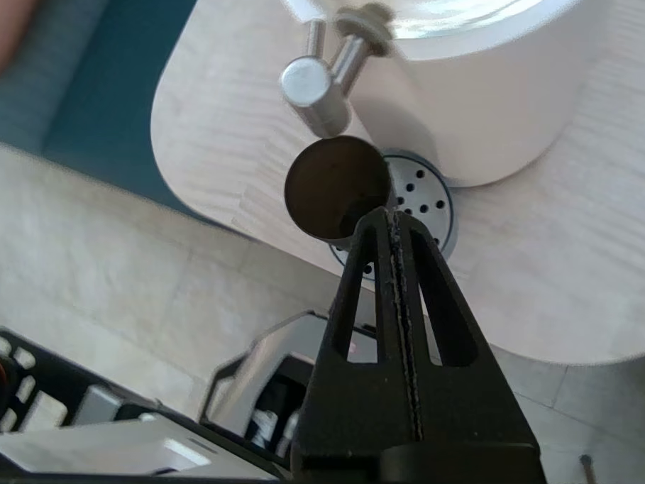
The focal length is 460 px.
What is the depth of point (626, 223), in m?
0.403
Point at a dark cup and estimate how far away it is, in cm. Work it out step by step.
Position in the image: (337, 180)
Opposite edges: (297, 225), (377, 150)
Apparent span = √((377 − 297)² + (225 − 150)²) = 110 px
True span ≈ 7.6 cm
Depth = focal length × true span ÷ apparent span = 460 × 7.6 ÷ 110 = 31.8 cm
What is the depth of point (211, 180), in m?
0.542
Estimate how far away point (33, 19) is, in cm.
95.5
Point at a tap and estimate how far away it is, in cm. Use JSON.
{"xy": [315, 82], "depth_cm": 21.3}
